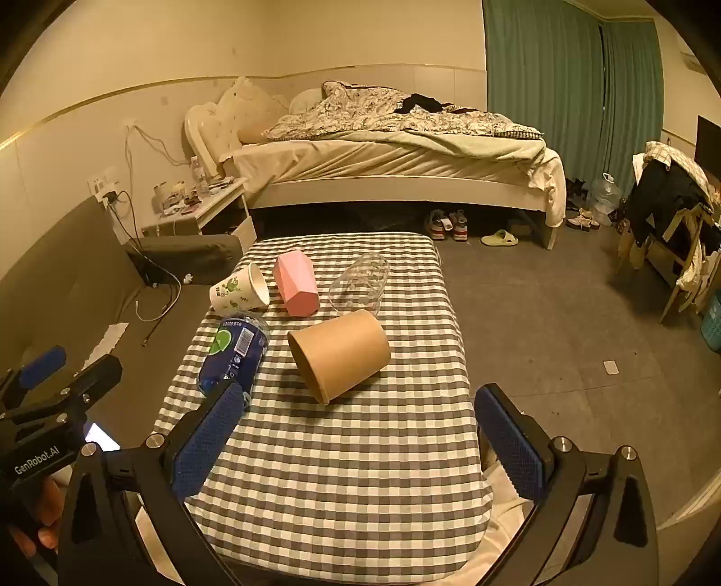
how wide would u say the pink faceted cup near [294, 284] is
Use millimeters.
~56 mm
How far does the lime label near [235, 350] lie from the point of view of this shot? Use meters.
~0.288 m
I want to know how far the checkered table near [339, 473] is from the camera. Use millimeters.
~239 mm
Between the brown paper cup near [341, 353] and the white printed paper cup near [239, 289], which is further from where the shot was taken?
the white printed paper cup
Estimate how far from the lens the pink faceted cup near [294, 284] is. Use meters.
~0.386 m
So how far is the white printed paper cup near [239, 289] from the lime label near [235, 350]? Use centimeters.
~12.6 cm
